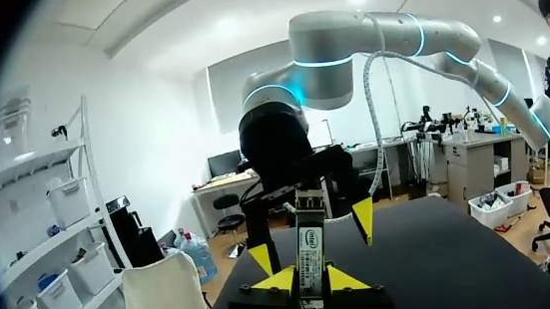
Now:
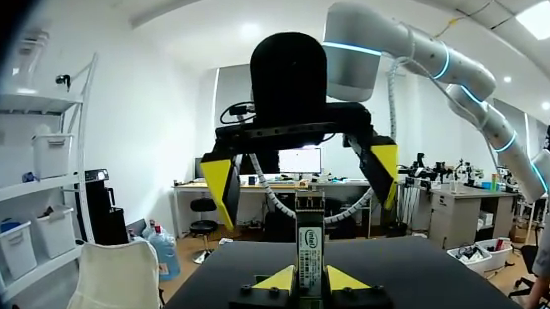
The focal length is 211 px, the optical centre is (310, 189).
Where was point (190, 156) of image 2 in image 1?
[202, 157]
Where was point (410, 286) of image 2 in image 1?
[425, 249]
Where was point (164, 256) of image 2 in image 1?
[200, 259]
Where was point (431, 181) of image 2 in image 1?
[441, 133]
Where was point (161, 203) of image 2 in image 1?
[185, 210]
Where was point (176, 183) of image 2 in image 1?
[195, 187]
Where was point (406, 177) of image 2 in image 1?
[416, 133]
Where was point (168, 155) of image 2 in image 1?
[180, 164]
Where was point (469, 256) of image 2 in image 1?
[490, 204]
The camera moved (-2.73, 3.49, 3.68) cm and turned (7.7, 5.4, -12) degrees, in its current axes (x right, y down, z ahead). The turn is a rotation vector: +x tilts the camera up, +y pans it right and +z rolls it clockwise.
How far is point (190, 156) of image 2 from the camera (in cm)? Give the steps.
Same point in image 1: (202, 157)
Lens distortion: too large to triangulate
Depth: about 283.1 cm
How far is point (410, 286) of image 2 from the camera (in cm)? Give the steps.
Same point in image 1: (425, 249)
Lens distortion: too large to triangulate
Depth: about 37.7 cm
